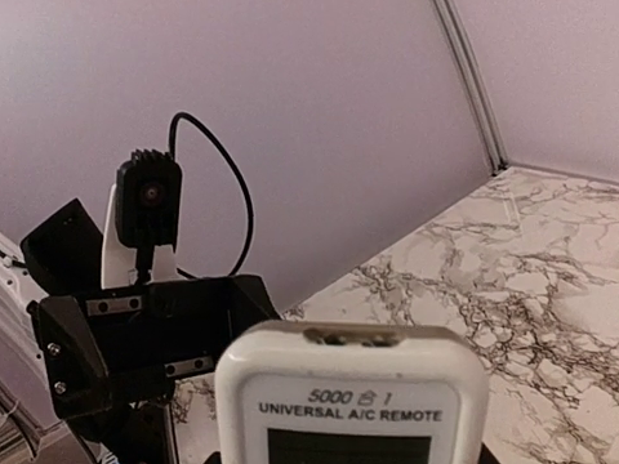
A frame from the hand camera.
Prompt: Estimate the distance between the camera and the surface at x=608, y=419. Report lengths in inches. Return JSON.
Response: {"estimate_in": 11.0}

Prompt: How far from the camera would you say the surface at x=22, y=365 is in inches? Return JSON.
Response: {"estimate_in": 24.4}

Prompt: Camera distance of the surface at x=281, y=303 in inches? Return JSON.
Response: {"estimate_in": 29.7}

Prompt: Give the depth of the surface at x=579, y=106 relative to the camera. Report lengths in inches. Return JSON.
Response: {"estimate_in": 23.0}

